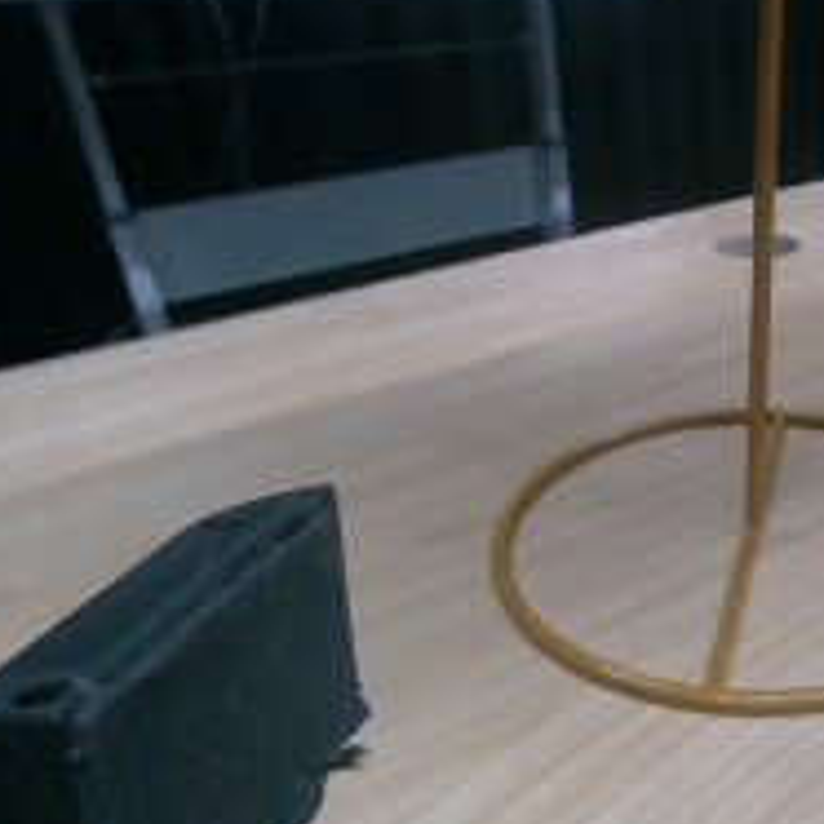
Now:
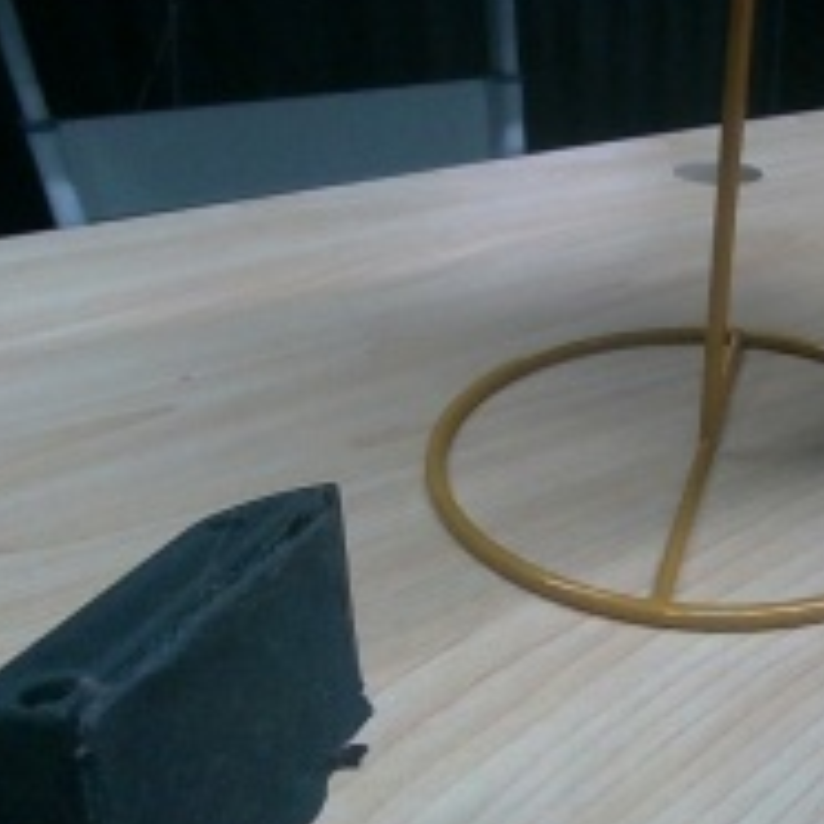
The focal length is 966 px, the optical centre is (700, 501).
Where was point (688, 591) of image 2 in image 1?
[740, 676]
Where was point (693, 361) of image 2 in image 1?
[738, 442]
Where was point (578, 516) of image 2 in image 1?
[634, 604]
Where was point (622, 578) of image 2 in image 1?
[677, 665]
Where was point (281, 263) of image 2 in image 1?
[350, 361]
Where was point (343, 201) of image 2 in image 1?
[405, 295]
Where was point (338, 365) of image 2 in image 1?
[407, 462]
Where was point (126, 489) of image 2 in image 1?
hidden
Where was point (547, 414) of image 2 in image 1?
[602, 503]
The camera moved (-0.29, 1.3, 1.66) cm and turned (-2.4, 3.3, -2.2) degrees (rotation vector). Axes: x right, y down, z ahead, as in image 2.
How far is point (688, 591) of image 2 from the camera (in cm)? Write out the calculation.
In image 1: (740, 676)
Lens distortion: small
Corrected for the turn = (740, 676) rotated by (2.4, -3.3, 2.2) degrees = (678, 635)
Disparity in y = 635 - 591 = 44 px
Pixels from centre = 635 - 501 = 134 px
Depth = (focal length · move down - pixels from centre · move ahead) / disparity = (966 · 1.3 - 134 · 1.66) / 44 = (1255.8 - 222.44) / 44 = 1033.36 / 44 = 23.5 cm
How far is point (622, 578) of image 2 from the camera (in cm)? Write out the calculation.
In image 1: (677, 665)
Lens distortion: small
Corrected for the turn = (677, 665) rotated by (2.4, -3.3, 2.2) degrees = (616, 622)
Disparity in y = 622 - 578 = 44 px
Pixels from centre = 622 - 501 = 121 px
Depth = (focal length · move down - pixels from centre · move ahead) / disparity = (966 · 1.3 - 121 · 1.66) / 44 = (1255.8 - 200.86) / 44 = 1054.94 / 44 = 24.0 cm
